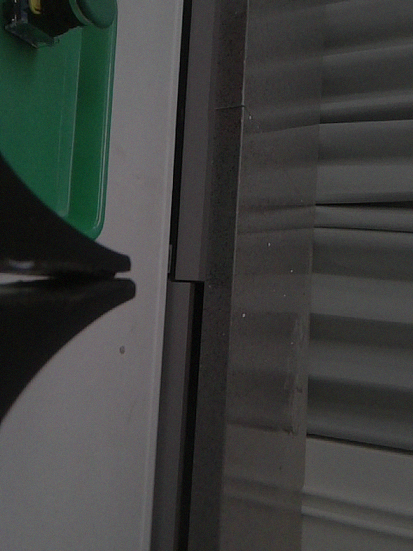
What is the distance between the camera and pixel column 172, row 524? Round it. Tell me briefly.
0.54 m, roughly.
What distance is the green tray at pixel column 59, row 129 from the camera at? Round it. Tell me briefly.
Estimated at 0.38 m.
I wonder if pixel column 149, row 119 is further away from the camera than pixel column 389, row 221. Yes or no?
no
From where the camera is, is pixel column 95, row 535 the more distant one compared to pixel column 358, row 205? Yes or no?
no
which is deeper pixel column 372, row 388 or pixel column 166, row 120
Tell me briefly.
It would be pixel column 372, row 388.
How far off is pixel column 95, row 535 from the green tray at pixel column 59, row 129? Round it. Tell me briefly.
Somewhere around 0.40 m.
